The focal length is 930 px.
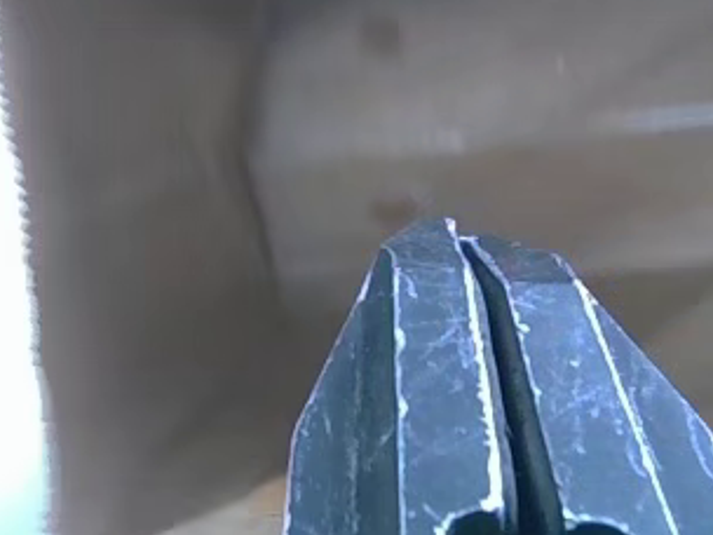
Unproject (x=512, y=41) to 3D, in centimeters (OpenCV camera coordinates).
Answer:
(3.8, -5.6, 22.2)

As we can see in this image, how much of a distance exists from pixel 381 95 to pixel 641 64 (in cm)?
6.4

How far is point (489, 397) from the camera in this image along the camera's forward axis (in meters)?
0.067

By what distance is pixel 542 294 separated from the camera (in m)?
0.077

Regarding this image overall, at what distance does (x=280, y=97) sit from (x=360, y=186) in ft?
0.097

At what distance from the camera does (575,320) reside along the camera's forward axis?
0.074 meters

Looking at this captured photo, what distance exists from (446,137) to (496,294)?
0.504 ft

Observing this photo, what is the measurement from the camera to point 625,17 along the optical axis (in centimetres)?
21.7

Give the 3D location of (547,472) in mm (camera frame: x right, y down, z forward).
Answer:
(13, 13, 63)

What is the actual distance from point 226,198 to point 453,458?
6.43 inches

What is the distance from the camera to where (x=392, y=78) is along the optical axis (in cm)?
22.7

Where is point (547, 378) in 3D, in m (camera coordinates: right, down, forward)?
(0.014, 0.008, 0.069)

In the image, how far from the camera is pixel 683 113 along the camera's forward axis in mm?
220

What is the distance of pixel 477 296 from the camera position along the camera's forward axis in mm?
76

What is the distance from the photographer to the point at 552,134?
8.85 inches

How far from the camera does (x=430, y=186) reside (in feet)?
0.748
